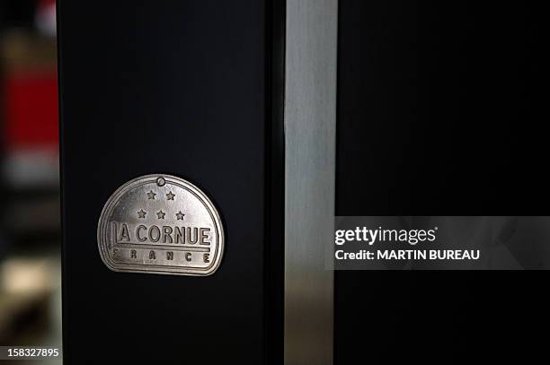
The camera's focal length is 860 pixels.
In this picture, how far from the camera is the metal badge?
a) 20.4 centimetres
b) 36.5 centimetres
b) 36.5 centimetres
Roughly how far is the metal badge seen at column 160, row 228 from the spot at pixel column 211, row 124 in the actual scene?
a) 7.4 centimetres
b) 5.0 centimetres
b) 5.0 centimetres
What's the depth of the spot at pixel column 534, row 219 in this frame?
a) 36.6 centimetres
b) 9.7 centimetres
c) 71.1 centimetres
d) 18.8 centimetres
a) 36.6 centimetres
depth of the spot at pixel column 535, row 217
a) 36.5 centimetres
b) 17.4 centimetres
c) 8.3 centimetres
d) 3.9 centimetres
a) 36.5 centimetres
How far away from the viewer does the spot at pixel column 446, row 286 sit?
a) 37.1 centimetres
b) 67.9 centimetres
a) 37.1 centimetres
